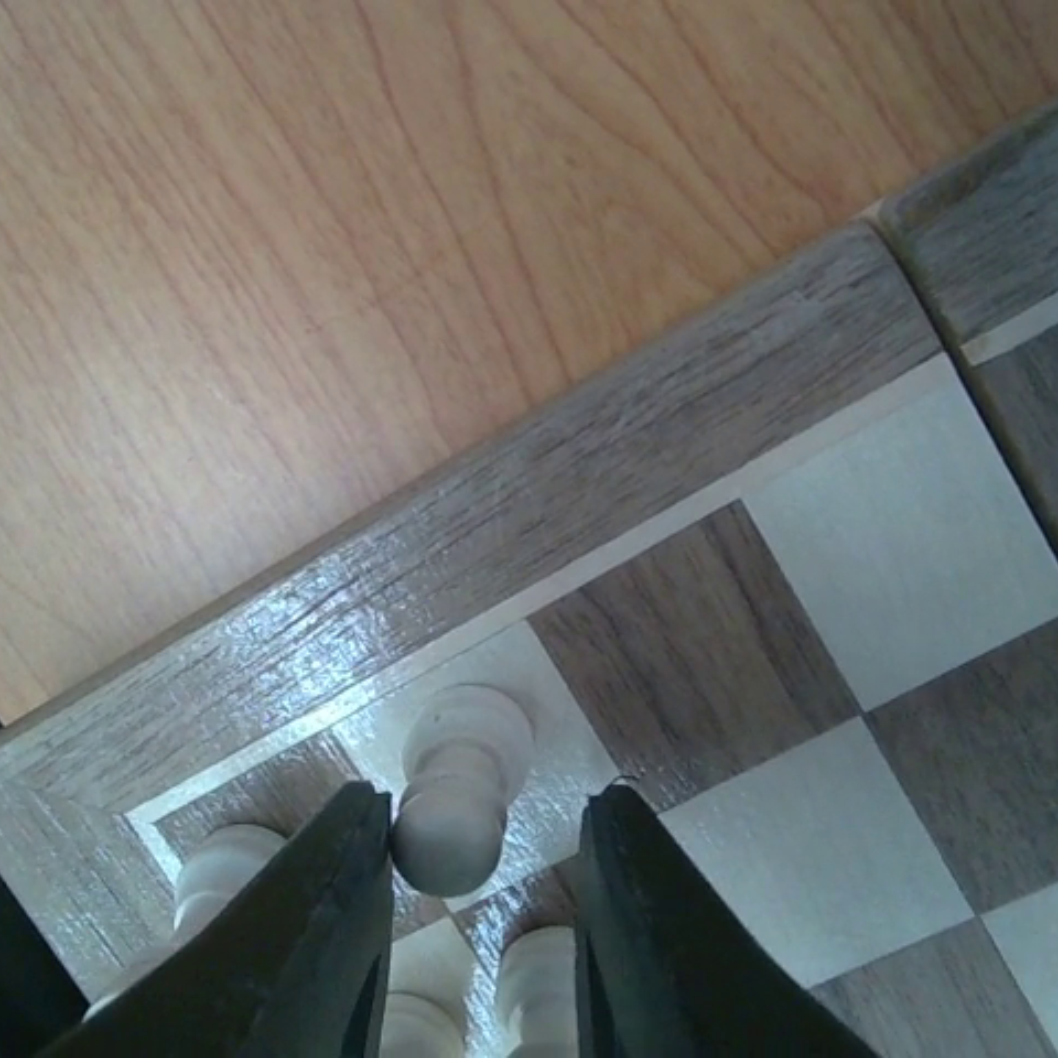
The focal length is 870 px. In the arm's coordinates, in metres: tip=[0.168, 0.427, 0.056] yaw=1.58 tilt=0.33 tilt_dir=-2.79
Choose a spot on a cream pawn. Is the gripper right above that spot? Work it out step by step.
Cream pawn: pixel (450, 790)
Going straight down, the gripper lands at: (493, 833)
Gap right in the image ≈ -0.005 m
Gap up in the image ≈ 0.005 m
Image right, in the arm's axes = (cos(yaw), sin(yaw)) = (cos(1.58), sin(1.58)) = (-0.009, 1.000)
Image up, in the arm's axes = (-sin(yaw), cos(yaw)) = (-1.000, -0.009)
Move = gap right × image right + gap up × image up = -0.005 × (-0.009, 1.000) + 0.005 × (-1.000, -0.009) = (-0.005, -0.005) m
Goal = tip + move = (0.168, 0.427) + (-0.005, -0.005) = (0.163, 0.422) m
Distance to move = √((-0.005)² + (-0.005)²) = 0.007 m
Lined up (within 0.02 m)? 0.007 < 0.02, so yes
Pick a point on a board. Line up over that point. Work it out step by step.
Board: pixel (503, 519)
Going straight down, the gripper lands at: (493, 833)
Gap right in the image ≈ -0.001 m
Gap up in the image ≈ 0.033 m
Image right, in the arm's axes = (cos(yaw), sin(yaw)) = (cos(1.58), sin(1.58)) = (-0.009, 1.000)
Image up, in the arm's axes = (-sin(yaw), cos(yaw)) = (-1.000, -0.009)
Move = gap right × image right + gap up × image up = -0.001 × (-0.009, 1.000) + 0.033 × (-1.000, -0.009) = (-0.033, -0.001) m
Goal = tip + move = (0.168, 0.427) + (-0.033, -0.001) = (0.135, 0.426) m
Distance to move = √((-0.033)² + (-0.001)²) = 0.033 m
Lined up already (within 0.02 m)? 0.033 ≥ 0.02, so no
